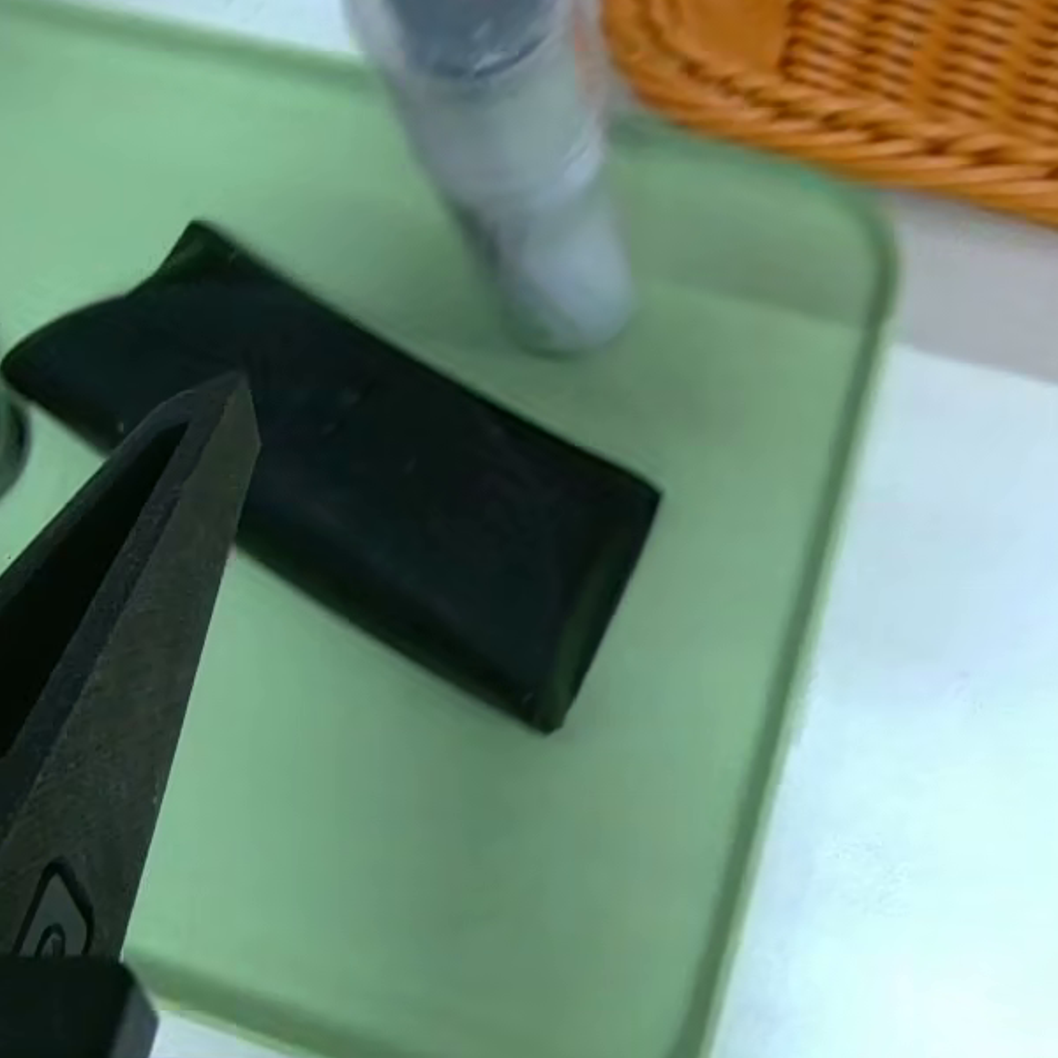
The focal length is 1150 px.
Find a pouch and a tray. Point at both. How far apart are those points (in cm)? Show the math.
Pouch: pixel (364, 480), depth ≈ 29.3 cm
Tray: pixel (434, 866), depth ≈ 30.6 cm
Difference across the image ≈ 10.5 cm
Depth difference = 30.6 − 29.3 = 1.3 cm
Straight-line distance = √(difference across the image² + depth difference²) = √(10.5² + 1.3²) = 10.6 cm
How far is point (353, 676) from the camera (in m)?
0.32
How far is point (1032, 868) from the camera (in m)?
0.29
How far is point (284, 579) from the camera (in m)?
0.30
